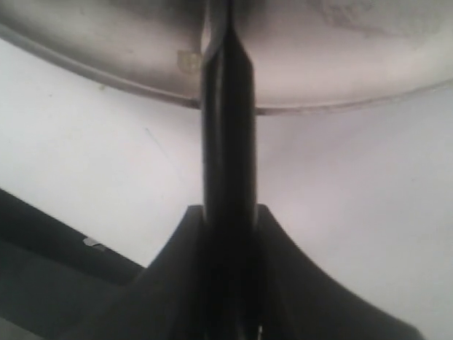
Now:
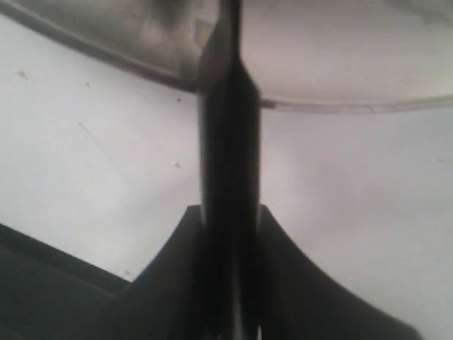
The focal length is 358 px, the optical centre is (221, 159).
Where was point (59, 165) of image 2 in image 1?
[130, 172]
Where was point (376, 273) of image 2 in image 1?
[435, 280]
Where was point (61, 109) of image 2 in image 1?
[135, 120]
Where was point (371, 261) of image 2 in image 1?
[427, 266]
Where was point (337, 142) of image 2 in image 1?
[379, 137]
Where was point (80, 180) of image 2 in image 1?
[147, 186]
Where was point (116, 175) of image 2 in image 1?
[178, 180]
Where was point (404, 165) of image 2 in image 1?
[448, 158]
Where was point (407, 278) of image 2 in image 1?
out of view
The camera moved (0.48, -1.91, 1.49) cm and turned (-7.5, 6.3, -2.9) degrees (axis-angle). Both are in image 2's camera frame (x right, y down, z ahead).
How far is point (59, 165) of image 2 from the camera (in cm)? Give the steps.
In image 1: (130, 172)
Lens distortion: small
With the camera's turn undone = (130, 172) rotated by (7.5, -6.3, 2.9) degrees = (87, 119)
Parallax in y = 119 - 165 = -46 px
Pixels from centre = 119 - 159 = -40 px
Depth = (focal length * move down - pixels from centre * move ahead) / parallax = (358 * (-1.91) - (-40) * 1.49) / (-46) = (-683.78 - (-59.6)) / (-46) = -624.18 / (-46) = 13.6 cm
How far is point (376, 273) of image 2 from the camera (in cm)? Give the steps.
In image 1: (435, 280)
Lens distortion: small
With the camera's turn undone = (435, 280) rotated by (7.5, -6.3, 2.9) degrees = (374, 233)
Parallax in y = 233 - 273 = -40 px
Pixels from centre = 233 - 159 = 74 px
Depth = (focal length * move down - pixels from centre * move ahead) / parallax = (358 * (-1.91) - 74 * 1.49) / (-40) = (-683.78 - 110.26) / (-40) = -794.04 / (-40) = 19.9 cm
